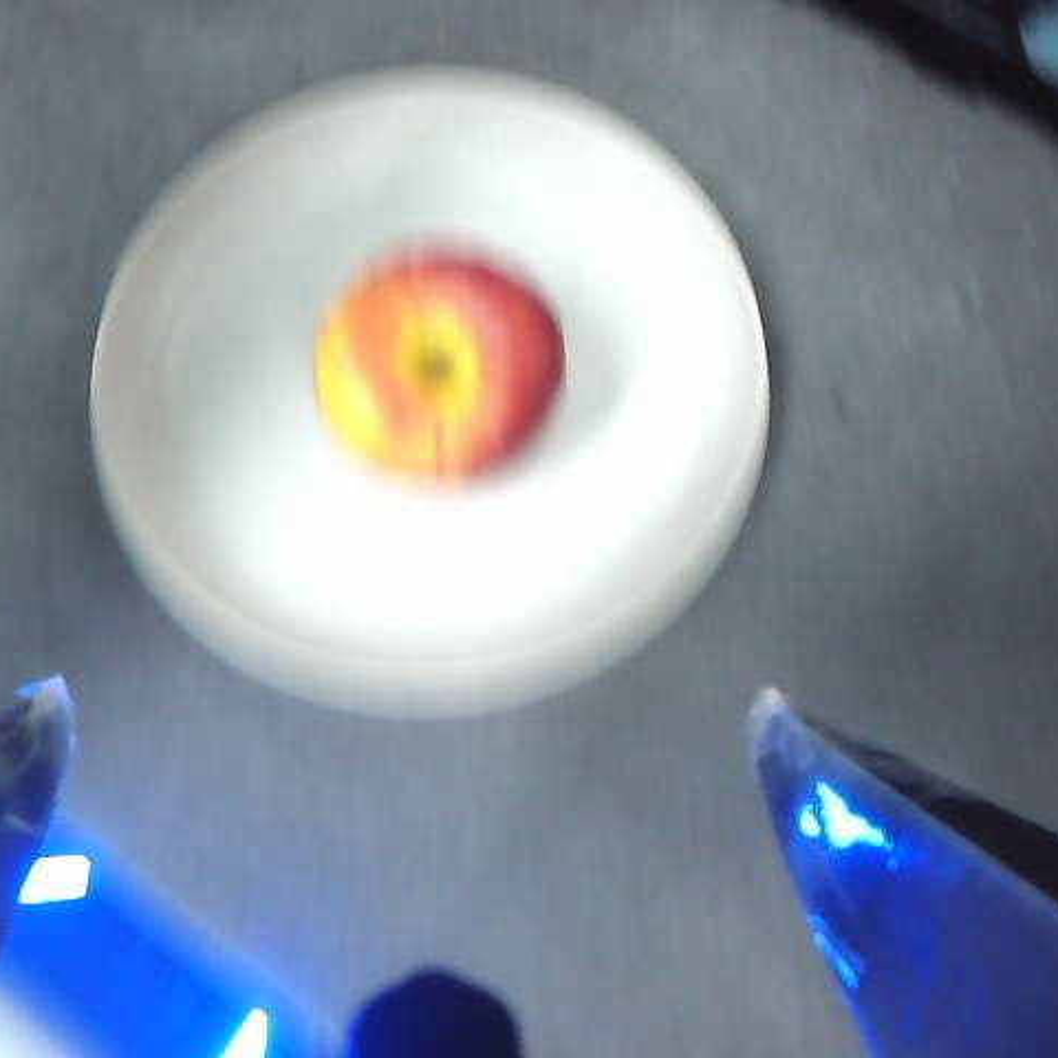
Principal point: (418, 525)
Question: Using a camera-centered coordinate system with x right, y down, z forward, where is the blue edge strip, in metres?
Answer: [-0.088, 0.132, 0.293]

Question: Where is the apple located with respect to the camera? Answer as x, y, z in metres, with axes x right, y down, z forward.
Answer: [0.005, -0.044, 0.255]

